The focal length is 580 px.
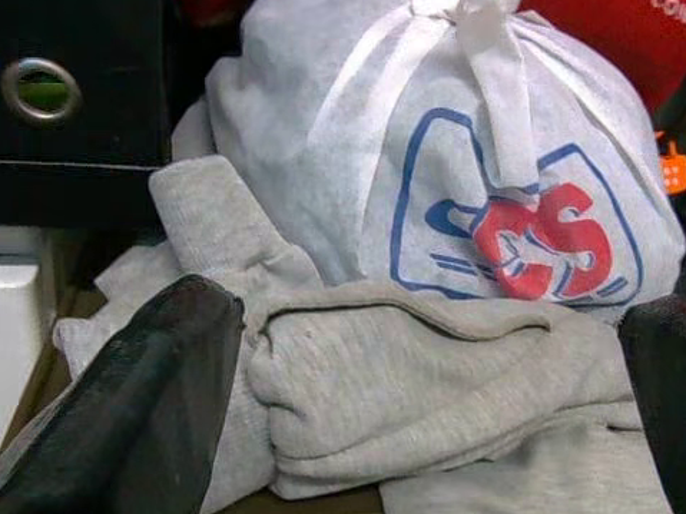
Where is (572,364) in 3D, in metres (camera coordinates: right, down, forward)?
(0.107, 0.050, 0.261)

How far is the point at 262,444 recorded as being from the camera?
0.631ft

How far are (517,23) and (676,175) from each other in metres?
0.522

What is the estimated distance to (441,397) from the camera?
0.708ft

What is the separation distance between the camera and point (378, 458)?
0.203 m

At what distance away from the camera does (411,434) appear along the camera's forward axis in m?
0.207

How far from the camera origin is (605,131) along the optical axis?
1.159 feet

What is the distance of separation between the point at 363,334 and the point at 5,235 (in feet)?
0.645

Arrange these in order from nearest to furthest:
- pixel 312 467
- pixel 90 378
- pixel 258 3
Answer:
pixel 90 378 → pixel 312 467 → pixel 258 3

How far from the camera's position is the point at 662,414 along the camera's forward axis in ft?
0.280

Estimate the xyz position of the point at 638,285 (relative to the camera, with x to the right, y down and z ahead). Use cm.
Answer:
(17.9, 1.7, 33.7)

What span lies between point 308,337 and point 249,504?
72 millimetres

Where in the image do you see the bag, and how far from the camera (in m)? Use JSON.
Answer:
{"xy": [499, 191], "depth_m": 0.301}

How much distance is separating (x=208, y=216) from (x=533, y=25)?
24.4cm

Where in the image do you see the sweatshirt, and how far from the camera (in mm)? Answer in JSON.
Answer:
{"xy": [428, 393], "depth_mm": 213}

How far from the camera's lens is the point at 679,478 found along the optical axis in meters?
0.080

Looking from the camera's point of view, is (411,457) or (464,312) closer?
(411,457)

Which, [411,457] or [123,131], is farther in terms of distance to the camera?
[123,131]

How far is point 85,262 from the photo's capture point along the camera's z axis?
0.325 m
